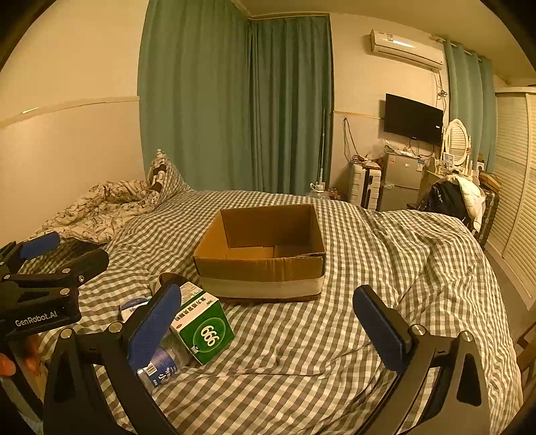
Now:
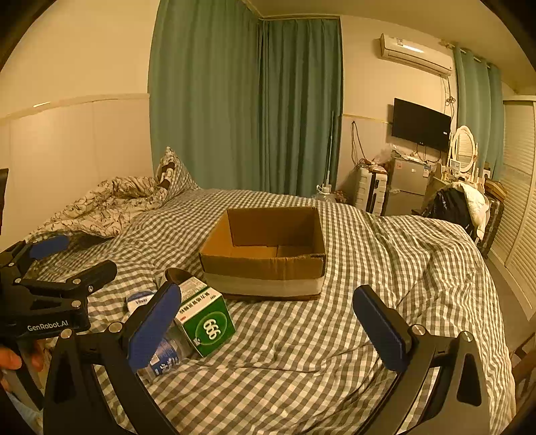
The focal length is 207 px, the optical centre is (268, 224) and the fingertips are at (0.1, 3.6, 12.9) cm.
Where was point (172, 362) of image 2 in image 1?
[170, 371]
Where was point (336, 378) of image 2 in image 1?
[341, 380]
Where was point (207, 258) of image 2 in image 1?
[202, 261]
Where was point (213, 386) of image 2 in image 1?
[215, 395]
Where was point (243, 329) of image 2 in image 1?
[243, 334]
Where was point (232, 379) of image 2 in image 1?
[234, 387]
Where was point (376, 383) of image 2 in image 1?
[383, 383]
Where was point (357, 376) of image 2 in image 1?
[364, 376]
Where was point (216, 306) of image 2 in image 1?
[213, 312]
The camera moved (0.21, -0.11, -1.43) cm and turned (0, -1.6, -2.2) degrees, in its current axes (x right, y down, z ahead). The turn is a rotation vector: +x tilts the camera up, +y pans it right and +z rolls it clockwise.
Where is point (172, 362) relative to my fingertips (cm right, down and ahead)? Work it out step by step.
Match in image 1: (170, 371)
Lens distortion: too large to triangulate
Estimated depth ≈ 22.6 cm
Right of the camera ≈ -13.8 cm
Down from the camera ≈ 19.9 cm
Offset = (right, down, depth) − fingertips = (-13.8, 19.9, 22.6) − (0.1, 3.6, 12.9) = (-13.9, 16.3, 9.7) cm
Would the fingertips close on that exact spot? no
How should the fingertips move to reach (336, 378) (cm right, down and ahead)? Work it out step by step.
Match in image 1: (341, 380)
Lens distortion: too large to triangulate
Estimated depth ≈ 22.9 cm
Right of the camera ≈ 10.0 cm
Down from the camera ≈ 22.6 cm
Offset = (right, down, depth) − fingertips = (10.0, 22.6, 22.9) − (0.1, 3.6, 12.9) = (9.9, 19.0, 10.0) cm
Would the fingertips close on that exact spot? no
